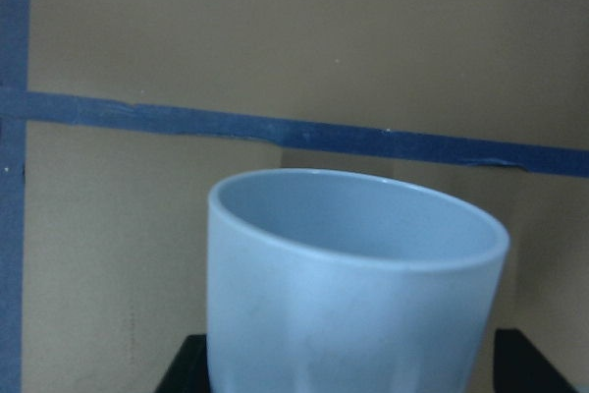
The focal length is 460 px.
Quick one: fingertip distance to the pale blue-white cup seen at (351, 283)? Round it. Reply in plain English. The straight-line distance between the gripper tips and the pale blue-white cup seen at (351, 283) is 7 cm.
